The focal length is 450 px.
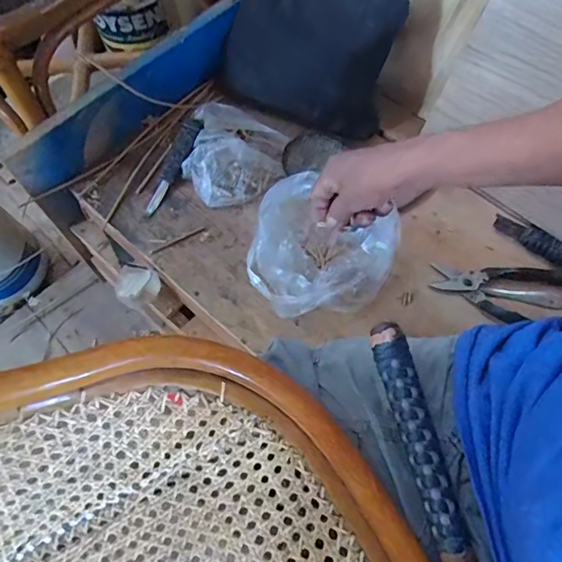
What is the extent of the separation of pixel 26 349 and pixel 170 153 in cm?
46.8

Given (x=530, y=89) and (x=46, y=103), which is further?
(x=46, y=103)

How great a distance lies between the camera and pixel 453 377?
380 millimetres

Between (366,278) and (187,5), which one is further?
(187,5)

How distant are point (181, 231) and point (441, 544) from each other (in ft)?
1.39

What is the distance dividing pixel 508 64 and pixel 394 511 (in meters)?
0.48

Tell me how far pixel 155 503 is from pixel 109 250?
0.38 metres

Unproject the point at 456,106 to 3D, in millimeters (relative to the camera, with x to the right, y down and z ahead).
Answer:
(220, -218, 567)

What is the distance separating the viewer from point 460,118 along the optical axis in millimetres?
573

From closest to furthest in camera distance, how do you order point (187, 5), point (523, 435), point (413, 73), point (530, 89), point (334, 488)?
point (523, 435), point (334, 488), point (530, 89), point (413, 73), point (187, 5)

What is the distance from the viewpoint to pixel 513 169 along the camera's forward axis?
36.2 cm

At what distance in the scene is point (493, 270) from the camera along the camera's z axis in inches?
21.62

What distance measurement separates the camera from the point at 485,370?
14.80 inches

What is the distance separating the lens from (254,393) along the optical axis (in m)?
0.37

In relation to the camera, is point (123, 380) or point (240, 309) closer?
point (123, 380)

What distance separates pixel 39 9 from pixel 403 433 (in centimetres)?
66.4

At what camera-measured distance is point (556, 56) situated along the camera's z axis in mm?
478

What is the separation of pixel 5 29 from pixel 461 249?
2.072 ft

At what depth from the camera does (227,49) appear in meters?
0.59

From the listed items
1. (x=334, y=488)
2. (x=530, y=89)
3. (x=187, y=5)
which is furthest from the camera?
(x=187, y=5)

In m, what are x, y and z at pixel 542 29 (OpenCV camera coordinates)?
(0.273, -0.263, 0.474)

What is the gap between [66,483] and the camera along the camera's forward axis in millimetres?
357

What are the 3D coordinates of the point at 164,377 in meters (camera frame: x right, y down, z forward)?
(-0.091, 0.075, 0.353)
